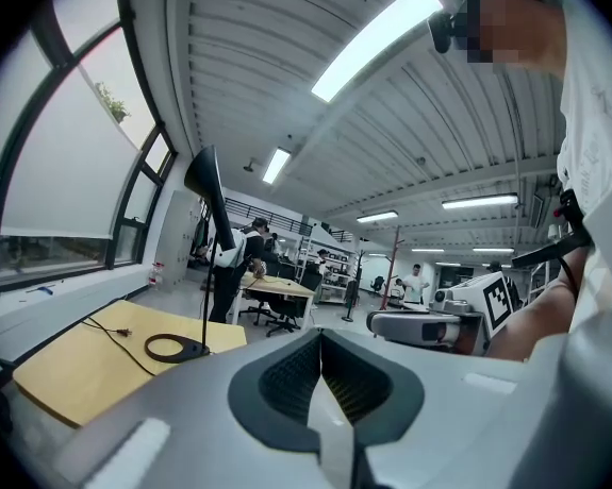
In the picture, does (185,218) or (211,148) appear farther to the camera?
(185,218)

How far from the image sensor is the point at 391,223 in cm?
426.4

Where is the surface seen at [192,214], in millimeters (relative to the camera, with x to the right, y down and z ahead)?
(-2236, -602, 2813)

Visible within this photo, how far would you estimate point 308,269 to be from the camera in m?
2.568

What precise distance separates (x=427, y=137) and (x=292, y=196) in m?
3.528

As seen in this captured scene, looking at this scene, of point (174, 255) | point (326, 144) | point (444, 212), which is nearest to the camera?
point (326, 144)

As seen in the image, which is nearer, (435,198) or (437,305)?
(437,305)

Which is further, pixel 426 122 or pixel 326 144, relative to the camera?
pixel 326 144

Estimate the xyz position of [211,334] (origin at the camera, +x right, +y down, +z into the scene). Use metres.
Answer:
(-0.393, 0.363, 0.559)

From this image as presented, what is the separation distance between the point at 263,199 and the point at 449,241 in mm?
5831

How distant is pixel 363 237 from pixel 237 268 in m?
3.800

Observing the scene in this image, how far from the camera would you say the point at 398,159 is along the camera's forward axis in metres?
2.033

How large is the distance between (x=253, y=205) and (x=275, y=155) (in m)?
3.370

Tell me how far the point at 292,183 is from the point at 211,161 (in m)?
3.491

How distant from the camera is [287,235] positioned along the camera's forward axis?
5246mm

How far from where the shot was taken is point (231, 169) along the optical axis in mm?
3567

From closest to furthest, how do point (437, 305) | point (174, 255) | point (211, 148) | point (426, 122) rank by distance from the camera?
1. point (437, 305)
2. point (211, 148)
3. point (426, 122)
4. point (174, 255)

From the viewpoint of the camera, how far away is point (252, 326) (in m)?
2.191

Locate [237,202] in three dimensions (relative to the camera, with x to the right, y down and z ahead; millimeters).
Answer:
(-2290, -1413, 5153)

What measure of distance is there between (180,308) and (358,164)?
3654 mm

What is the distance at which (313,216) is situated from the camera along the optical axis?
15.101 ft

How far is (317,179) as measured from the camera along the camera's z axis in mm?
3270

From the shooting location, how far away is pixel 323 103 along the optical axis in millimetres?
1502
